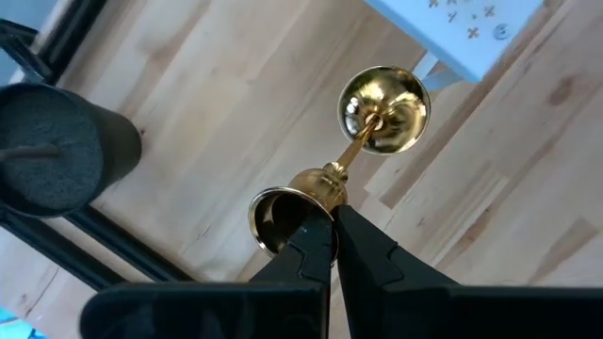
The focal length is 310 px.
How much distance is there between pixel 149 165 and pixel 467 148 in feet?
1.239

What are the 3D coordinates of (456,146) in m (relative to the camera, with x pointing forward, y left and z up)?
(0.355, -0.179, 0.030)

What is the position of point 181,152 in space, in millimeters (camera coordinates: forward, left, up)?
(362, 145, 24)

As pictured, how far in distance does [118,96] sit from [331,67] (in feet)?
0.820

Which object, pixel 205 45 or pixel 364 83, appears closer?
pixel 364 83

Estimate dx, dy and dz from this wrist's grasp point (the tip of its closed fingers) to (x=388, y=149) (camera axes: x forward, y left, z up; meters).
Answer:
(0.056, -0.036, 0.031)

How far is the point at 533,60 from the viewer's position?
1.116 ft

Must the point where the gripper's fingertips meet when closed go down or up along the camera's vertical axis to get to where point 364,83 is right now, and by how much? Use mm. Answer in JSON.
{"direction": "up", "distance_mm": 66}

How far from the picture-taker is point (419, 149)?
356 millimetres

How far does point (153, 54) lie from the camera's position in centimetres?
34.6

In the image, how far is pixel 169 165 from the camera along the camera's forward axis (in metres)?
0.364

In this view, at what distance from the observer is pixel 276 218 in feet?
0.390

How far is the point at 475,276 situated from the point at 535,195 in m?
0.121

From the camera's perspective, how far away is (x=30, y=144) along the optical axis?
0.270 metres

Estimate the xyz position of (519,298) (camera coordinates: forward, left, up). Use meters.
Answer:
(0.035, -0.025, -0.014)

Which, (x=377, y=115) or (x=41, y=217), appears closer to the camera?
(x=377, y=115)

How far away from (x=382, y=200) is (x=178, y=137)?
253 mm

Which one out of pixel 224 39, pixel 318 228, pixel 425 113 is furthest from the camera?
pixel 224 39

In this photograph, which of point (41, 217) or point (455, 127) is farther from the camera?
point (455, 127)

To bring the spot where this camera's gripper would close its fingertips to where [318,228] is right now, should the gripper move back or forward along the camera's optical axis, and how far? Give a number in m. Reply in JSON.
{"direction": "back", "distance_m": 0.025}

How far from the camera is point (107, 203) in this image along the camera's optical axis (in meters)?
0.372

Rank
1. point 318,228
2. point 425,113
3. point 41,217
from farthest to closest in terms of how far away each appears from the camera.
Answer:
1. point 41,217
2. point 425,113
3. point 318,228

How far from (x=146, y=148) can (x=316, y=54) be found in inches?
8.96

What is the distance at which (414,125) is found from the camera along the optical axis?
0.161 meters

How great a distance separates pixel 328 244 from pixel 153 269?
35.7cm

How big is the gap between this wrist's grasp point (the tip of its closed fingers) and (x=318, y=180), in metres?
0.017

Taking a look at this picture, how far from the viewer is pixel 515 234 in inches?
14.47
